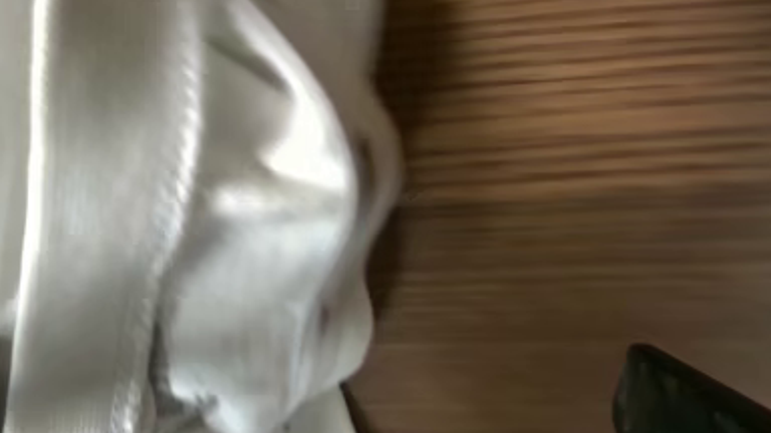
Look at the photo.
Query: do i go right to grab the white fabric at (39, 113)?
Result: no
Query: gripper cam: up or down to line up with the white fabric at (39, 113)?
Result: To point right at the white fabric at (39, 113), the image-frame shift for the gripper is up.
